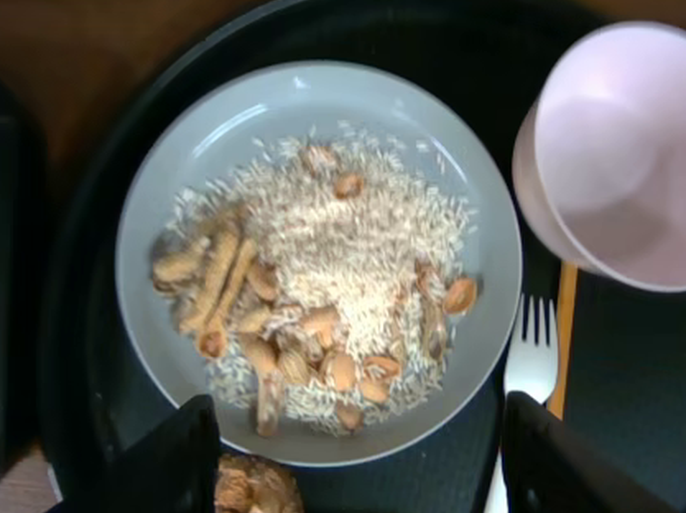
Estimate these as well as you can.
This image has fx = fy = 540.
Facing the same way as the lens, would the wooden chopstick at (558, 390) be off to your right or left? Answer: Right
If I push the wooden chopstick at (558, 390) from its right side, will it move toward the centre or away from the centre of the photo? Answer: Toward the centre
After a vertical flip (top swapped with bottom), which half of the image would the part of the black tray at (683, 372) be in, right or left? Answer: Right
